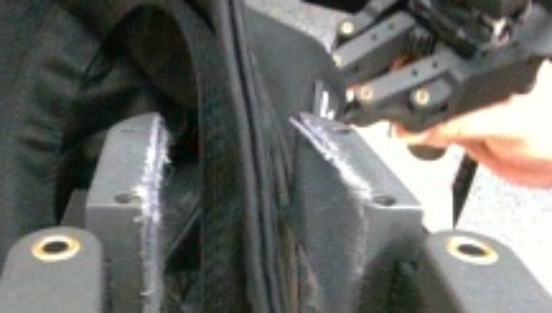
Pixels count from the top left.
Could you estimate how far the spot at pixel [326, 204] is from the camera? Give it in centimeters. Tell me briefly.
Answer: 8.9 centimeters, roughly.
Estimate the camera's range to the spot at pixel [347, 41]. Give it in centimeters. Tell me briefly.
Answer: The depth is 28.7 centimeters.
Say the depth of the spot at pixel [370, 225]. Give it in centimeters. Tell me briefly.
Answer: Approximately 7.7 centimeters.
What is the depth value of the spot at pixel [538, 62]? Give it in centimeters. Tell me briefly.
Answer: It's 26.2 centimeters away.
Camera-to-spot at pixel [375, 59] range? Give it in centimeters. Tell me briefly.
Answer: About 27.9 centimeters.
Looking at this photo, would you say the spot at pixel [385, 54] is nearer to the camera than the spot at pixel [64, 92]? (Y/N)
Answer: N
